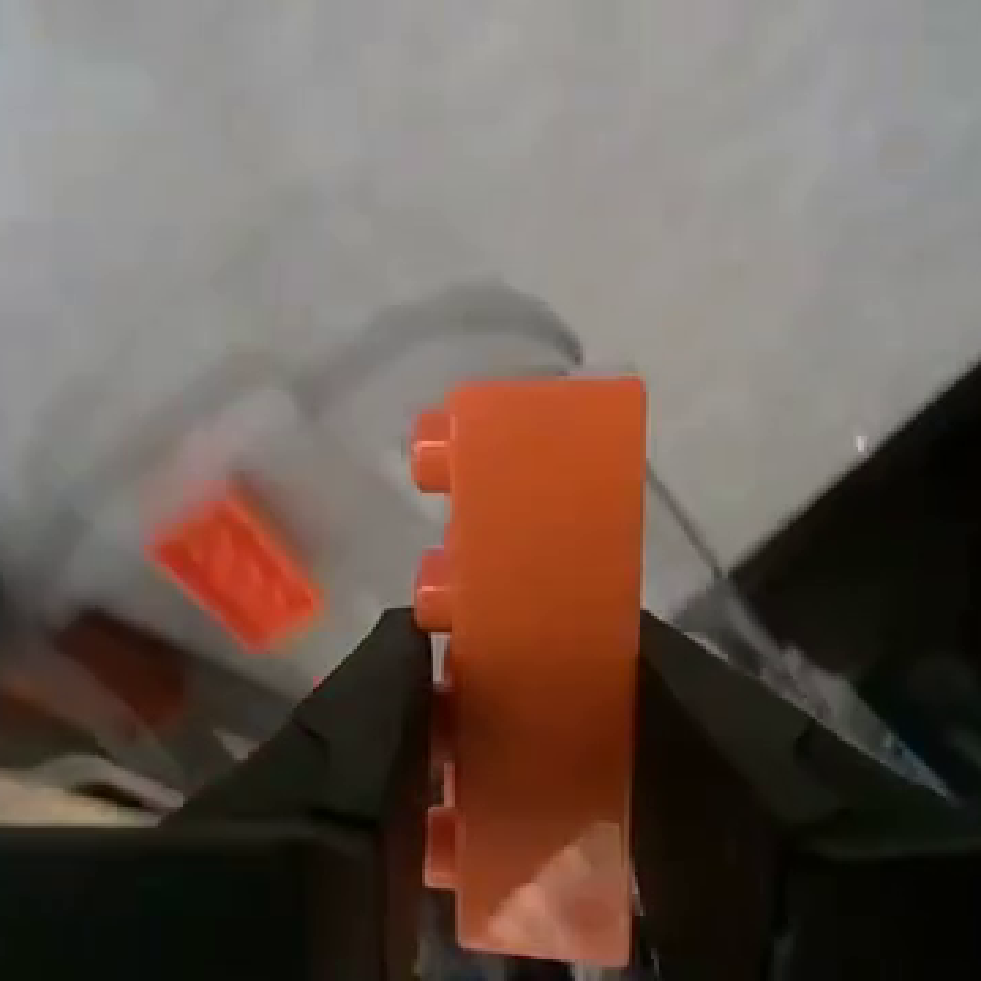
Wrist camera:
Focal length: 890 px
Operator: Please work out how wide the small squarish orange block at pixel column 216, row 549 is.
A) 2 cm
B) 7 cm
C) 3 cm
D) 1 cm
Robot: C
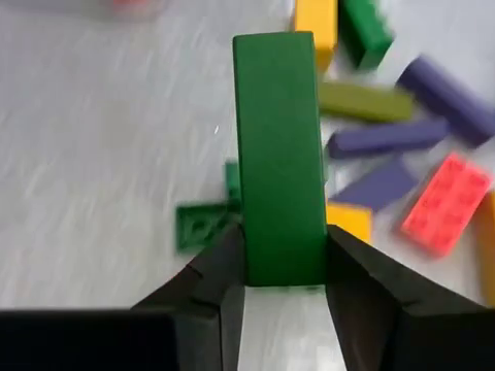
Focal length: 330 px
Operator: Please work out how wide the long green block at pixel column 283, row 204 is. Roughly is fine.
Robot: 2 cm.
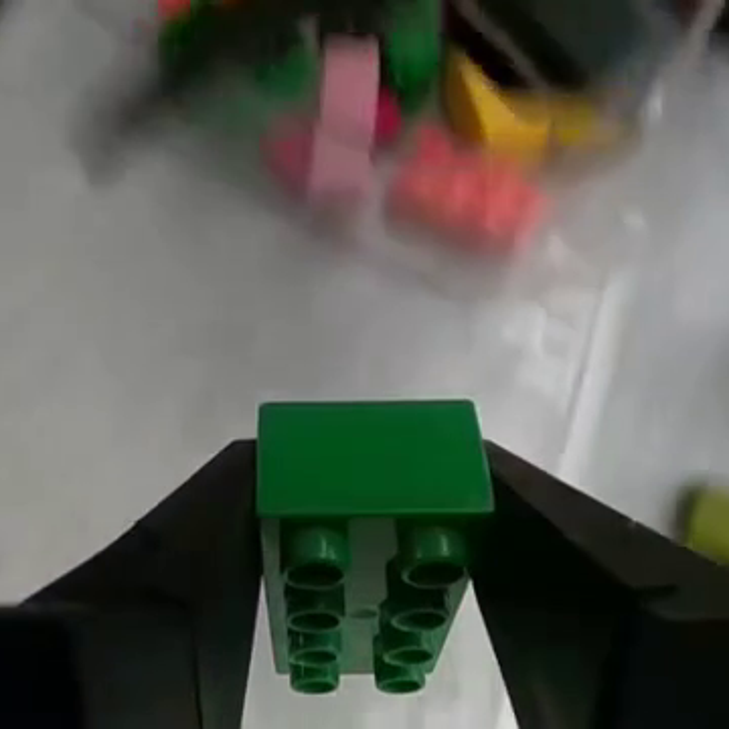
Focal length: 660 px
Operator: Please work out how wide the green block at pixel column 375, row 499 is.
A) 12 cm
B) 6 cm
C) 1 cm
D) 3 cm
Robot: D
